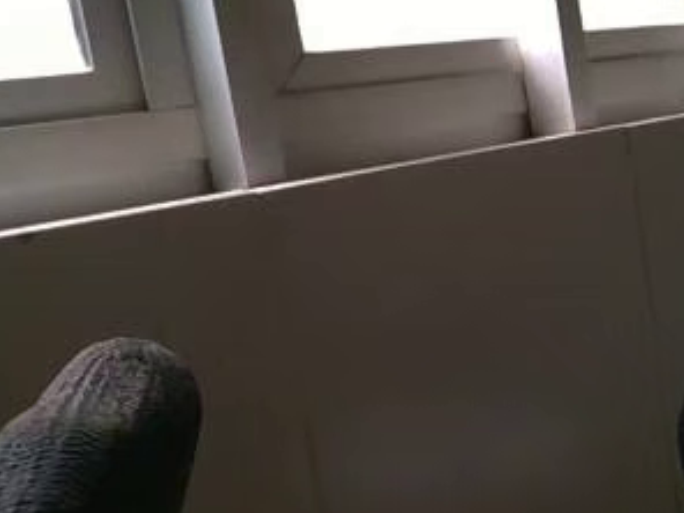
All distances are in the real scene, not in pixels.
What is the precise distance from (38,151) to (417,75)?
7.69 inches

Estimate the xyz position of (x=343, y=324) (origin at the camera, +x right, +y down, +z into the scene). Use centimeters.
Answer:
(0.0, 2.5, 34.1)

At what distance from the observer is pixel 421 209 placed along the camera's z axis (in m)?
0.362

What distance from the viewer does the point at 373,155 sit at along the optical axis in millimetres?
456

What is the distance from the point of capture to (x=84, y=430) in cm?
7.7

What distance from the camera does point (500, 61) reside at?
0.509 m

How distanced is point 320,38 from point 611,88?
7.84 inches

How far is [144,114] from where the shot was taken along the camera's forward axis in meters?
0.393

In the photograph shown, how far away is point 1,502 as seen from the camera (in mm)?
68

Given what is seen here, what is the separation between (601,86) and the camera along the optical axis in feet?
1.822

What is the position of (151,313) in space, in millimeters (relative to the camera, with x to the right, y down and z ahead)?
(-60, 18, 301)

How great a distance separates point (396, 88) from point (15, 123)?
18.3 cm

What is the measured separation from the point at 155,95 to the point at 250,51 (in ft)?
0.145

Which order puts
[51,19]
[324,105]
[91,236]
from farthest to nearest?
1. [324,105]
2. [51,19]
3. [91,236]

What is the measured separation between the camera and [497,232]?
38.5 cm

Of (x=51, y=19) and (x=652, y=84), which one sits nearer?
(x=51, y=19)

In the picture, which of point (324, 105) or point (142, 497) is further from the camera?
point (324, 105)

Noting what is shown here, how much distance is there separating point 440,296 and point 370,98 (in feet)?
0.431

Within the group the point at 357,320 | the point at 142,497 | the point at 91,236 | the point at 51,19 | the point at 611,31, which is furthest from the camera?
the point at 611,31

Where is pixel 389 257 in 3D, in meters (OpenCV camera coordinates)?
(0.018, 0.001, 0.353)

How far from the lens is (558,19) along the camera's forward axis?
48.7cm

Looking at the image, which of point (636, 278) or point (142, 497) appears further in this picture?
point (636, 278)

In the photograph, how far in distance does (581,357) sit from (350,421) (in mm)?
126
